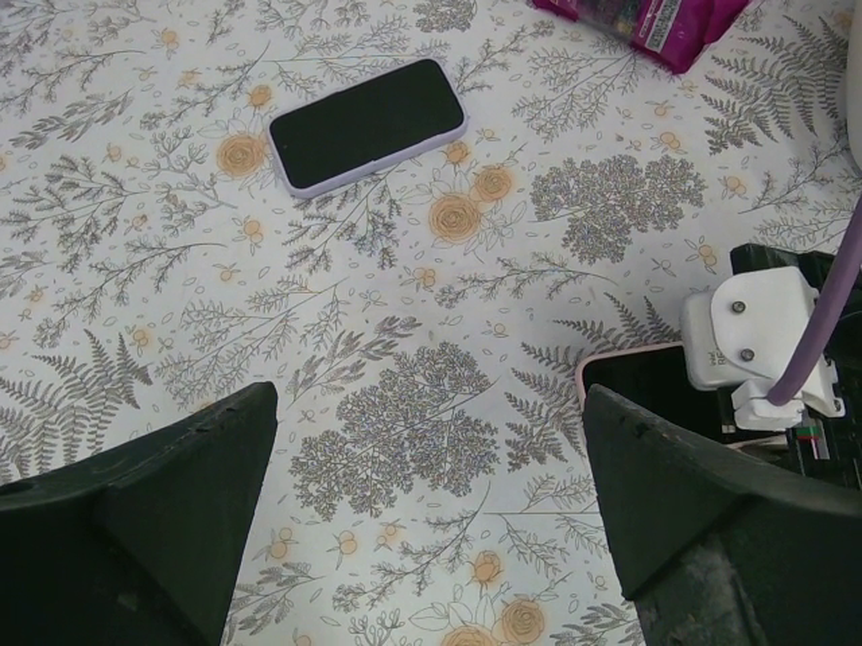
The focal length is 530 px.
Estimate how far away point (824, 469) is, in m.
0.228
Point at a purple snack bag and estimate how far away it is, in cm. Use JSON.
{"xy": [671, 30], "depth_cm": 38.9}
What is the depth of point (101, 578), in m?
0.071
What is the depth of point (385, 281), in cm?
39.2
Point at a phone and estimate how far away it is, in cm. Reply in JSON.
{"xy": [375, 124], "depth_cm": 41.1}
